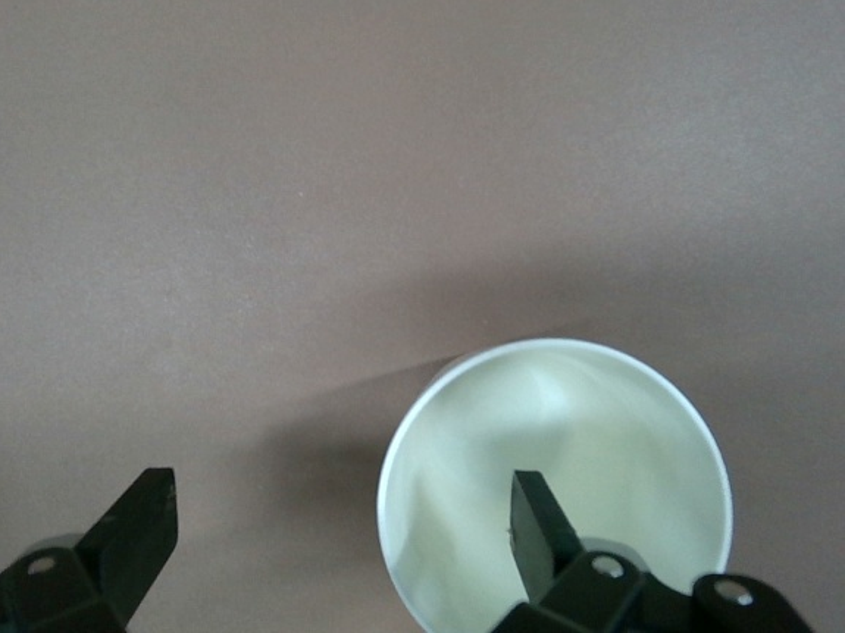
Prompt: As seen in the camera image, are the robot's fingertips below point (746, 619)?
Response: No.

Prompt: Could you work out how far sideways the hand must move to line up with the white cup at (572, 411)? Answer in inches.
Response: Right by 3.1 inches.

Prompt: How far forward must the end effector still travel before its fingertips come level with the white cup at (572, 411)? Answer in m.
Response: 0.037 meters.

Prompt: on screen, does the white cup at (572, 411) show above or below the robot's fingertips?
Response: Above.

